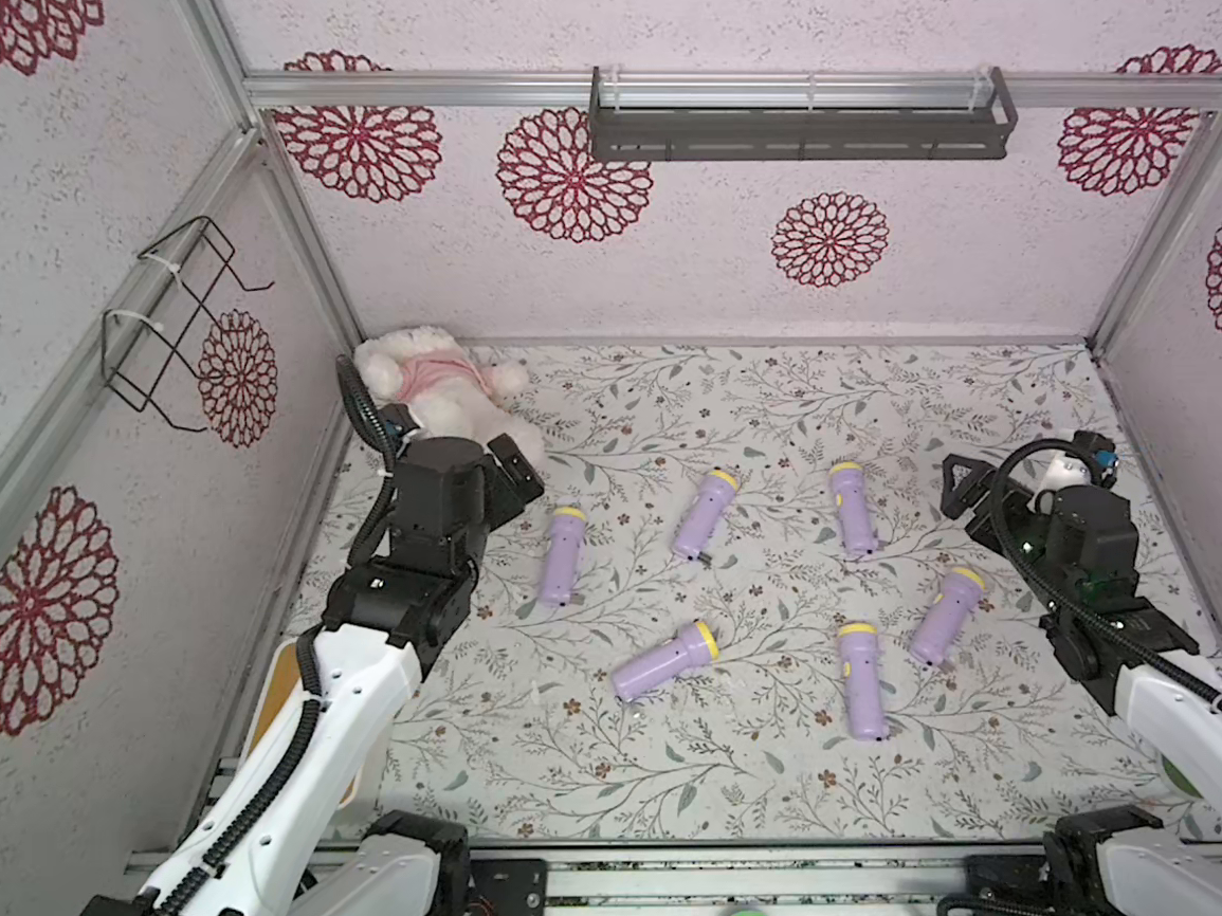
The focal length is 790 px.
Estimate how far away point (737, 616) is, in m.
0.948
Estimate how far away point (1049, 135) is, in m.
1.018
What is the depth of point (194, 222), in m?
0.836
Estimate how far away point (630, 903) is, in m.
0.765
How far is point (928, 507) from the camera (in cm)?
104.5
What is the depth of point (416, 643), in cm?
53.4
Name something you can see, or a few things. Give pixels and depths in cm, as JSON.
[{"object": "purple flashlight", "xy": [847, 481], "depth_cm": 102.6}, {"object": "purple flashlight", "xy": [700, 645], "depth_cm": 88.5}]
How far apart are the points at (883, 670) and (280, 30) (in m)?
1.006
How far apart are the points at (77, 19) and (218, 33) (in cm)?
17.6
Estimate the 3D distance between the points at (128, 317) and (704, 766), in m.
0.722
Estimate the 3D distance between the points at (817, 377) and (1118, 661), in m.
0.677
